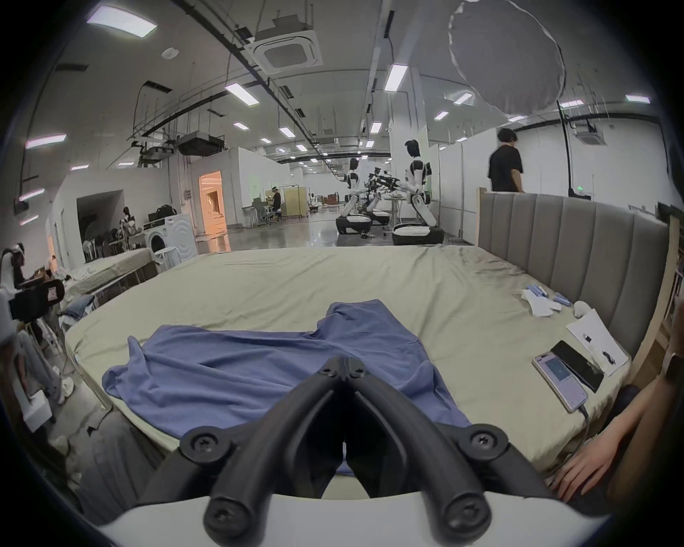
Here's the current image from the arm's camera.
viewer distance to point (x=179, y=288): 69 cm
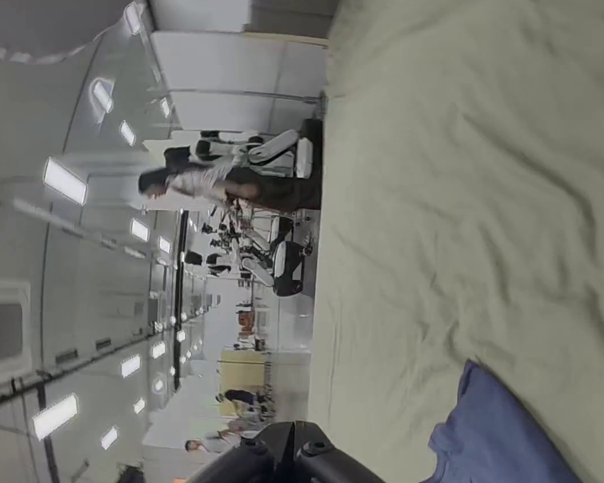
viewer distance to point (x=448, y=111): 39 cm
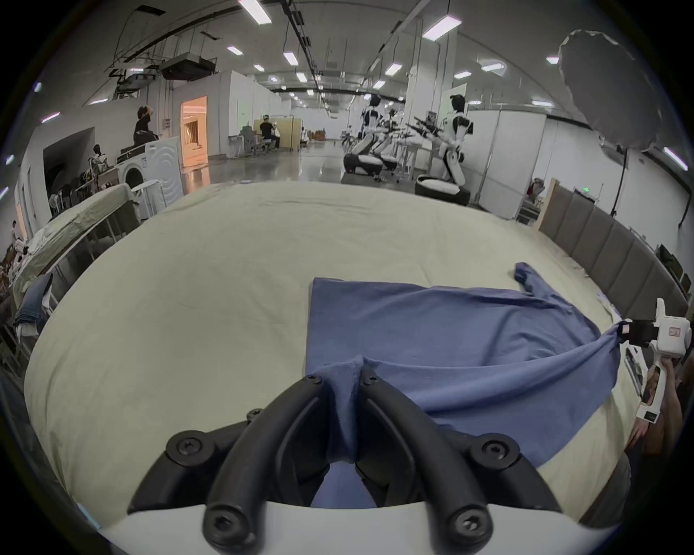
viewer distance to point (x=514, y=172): 199 cm
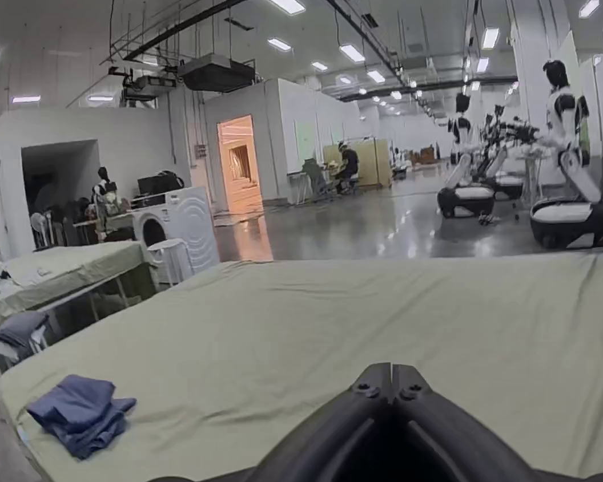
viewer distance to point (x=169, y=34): 493 cm
